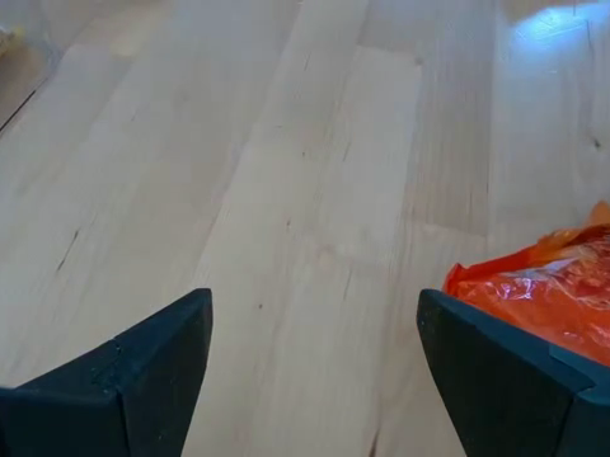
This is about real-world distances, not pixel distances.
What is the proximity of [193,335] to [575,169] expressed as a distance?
262 mm

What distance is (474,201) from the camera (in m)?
0.242

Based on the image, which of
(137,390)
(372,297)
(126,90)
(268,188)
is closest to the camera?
(137,390)

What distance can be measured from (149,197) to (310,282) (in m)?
0.100

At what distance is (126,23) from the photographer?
28.8 centimetres

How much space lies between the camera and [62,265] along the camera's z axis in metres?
0.199

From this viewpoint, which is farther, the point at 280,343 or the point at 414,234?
the point at 414,234

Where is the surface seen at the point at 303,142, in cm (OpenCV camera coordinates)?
(-0.2, -5.2, 25.0)

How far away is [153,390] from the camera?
6.7 centimetres

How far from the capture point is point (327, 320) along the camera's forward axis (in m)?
0.200

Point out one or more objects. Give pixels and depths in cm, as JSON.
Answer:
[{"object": "red-orange packet", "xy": [558, 298], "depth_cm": 16.6}]

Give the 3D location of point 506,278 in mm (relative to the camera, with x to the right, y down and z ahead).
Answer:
(82, 21, 174)

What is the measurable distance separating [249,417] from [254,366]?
0.022 m

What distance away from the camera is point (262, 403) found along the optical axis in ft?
0.589

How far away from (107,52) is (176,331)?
0.870 feet

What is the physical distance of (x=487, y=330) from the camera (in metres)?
0.081

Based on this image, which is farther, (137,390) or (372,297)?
(372,297)

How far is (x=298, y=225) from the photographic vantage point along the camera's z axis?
22.3cm
